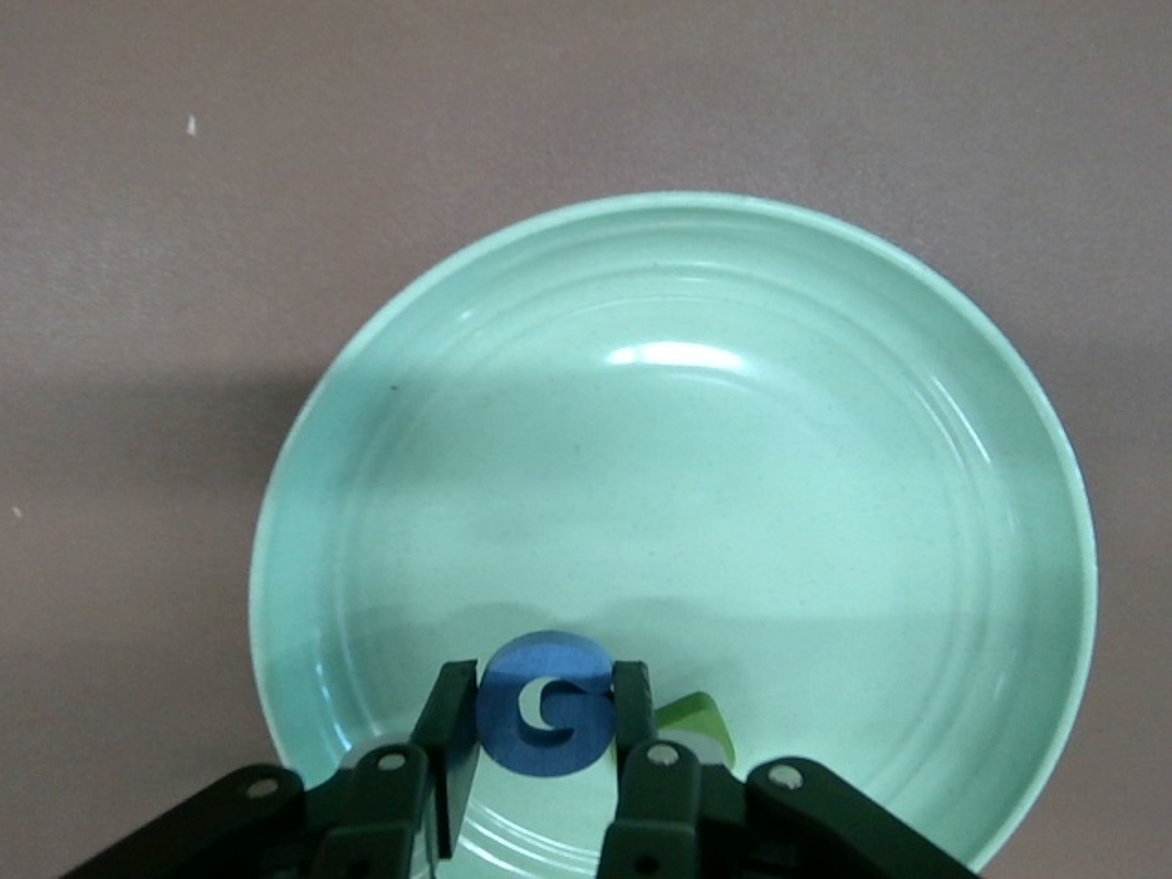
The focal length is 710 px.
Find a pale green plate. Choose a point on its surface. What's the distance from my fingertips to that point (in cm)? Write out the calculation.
Where the fingertips would meet: pixel (543, 700), depth ≈ 16.4 cm
Pale green plate: pixel (693, 431), depth ≈ 17.8 cm
Forward = object depth − fingertip depth = 17.8 − 16.4 = 1.4 cm
Right of the fingertips ≈ 3.7 cm
Down from the fingertips ≈ -6.3 cm
Total distance = √(forward² + right² + down²) = √(1.4² + 3.7² + (-6.3)²) = 7.4 cm
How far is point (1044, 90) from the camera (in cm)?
17.2
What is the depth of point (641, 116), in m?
0.172
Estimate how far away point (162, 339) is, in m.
0.178
